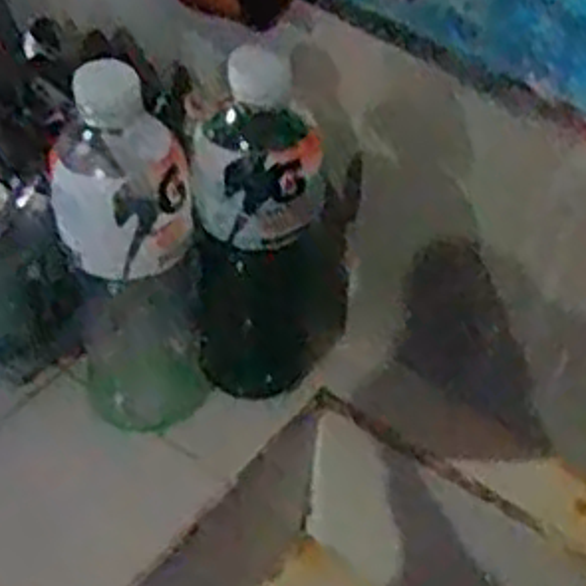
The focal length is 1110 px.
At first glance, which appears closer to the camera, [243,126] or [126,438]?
[243,126]

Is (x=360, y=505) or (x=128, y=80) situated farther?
(x=360, y=505)

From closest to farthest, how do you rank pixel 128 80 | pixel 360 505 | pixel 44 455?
pixel 128 80 → pixel 44 455 → pixel 360 505

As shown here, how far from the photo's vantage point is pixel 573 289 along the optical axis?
0.774 meters

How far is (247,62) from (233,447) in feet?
0.966

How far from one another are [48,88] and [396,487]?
0.418 m

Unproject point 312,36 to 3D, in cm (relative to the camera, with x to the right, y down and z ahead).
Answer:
(1.3, -16.1, 72.5)

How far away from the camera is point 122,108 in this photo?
27.88 inches

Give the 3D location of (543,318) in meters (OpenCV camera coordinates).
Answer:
(0.182, 0.018, 0.804)

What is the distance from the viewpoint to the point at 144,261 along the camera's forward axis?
0.745m

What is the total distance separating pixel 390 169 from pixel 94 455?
31.2cm

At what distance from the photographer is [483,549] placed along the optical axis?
86.6 centimetres

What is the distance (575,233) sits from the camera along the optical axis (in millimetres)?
741

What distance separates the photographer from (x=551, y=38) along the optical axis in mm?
677

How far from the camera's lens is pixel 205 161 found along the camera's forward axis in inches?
29.28

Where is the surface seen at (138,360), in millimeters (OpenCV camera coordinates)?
(-120, 53, 872)

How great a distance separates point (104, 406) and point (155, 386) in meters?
0.042

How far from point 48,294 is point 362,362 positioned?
25.5cm

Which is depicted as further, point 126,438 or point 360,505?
point 360,505

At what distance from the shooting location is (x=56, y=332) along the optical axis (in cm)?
86.9

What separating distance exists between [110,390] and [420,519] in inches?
10.57

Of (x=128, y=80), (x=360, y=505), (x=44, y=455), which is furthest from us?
(x=360, y=505)

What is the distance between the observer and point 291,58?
732mm
